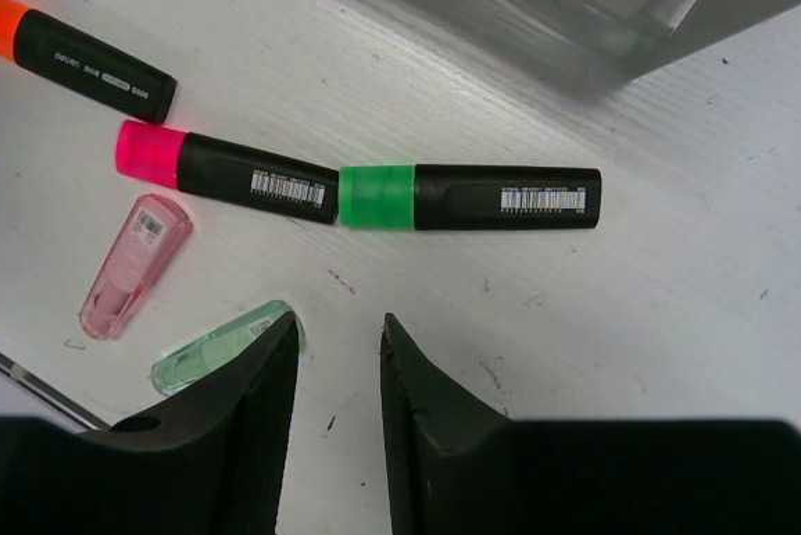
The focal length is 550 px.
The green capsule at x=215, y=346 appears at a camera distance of 260 millimetres.
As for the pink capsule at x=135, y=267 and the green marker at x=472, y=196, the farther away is the pink capsule.
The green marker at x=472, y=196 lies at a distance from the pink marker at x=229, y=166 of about 105 millimetres.
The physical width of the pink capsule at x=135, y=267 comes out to 26 millimetres.
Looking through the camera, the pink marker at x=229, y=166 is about 237 millimetres away.
